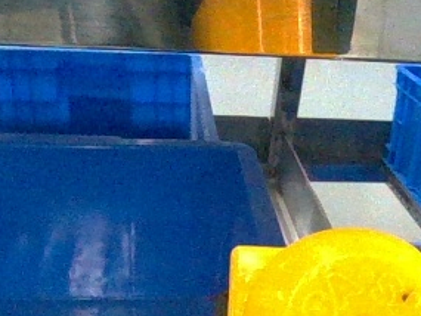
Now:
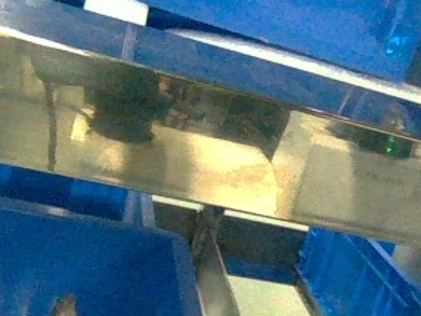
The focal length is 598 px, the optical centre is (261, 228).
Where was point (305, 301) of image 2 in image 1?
[400, 198]
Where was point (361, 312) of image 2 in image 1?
out of view
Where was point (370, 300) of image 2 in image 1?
out of view
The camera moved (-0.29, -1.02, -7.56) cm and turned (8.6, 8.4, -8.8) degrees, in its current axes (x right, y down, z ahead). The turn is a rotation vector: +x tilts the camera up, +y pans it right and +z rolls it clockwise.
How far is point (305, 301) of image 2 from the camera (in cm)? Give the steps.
Match in image 1: (400, 198)
Lens distortion: small
Without the rotation = (400, 198) rotated by (-8.6, -8.4, 8.8) degrees = (307, 302)
Shift in x = 307 - 305 = 2 px, too small to triangulate
Depth ≈ 108.8 cm
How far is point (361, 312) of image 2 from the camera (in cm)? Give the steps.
Match in image 1: out of view, so can't triangulate
Depth ≈ 84.6 cm
